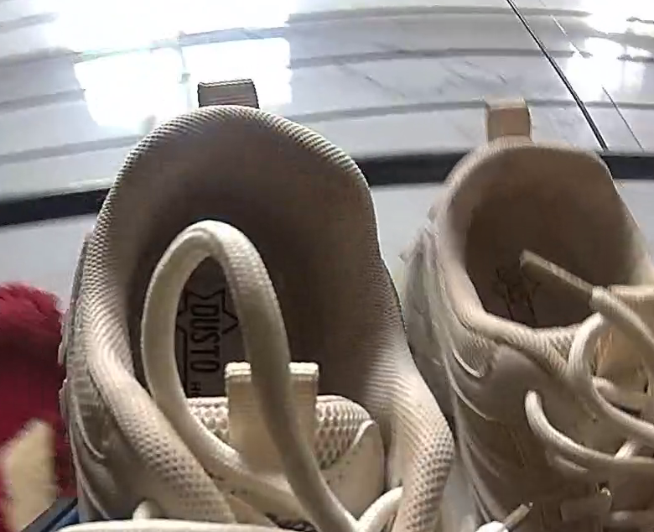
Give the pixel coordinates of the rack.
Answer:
[399, 169]

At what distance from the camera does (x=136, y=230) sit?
121 mm

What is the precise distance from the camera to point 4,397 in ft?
0.754

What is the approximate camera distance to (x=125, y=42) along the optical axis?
16.25 inches

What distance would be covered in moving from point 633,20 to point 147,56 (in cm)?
38.5

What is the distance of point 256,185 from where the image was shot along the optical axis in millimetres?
131

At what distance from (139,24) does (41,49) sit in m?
0.076

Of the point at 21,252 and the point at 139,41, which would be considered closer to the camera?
the point at 21,252

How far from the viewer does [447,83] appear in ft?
1.238

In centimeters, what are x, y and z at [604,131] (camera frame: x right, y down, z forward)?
(17.4, -8.7, 35.9)

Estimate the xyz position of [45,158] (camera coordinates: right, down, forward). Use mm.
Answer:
(-162, -68, 340)

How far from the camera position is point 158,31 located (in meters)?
0.420

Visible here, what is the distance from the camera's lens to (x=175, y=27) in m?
0.421

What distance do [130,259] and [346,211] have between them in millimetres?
45

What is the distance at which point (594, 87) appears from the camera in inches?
15.22

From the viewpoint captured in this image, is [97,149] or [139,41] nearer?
[97,149]

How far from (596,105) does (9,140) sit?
37.2 centimetres

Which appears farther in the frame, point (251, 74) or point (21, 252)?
point (251, 74)
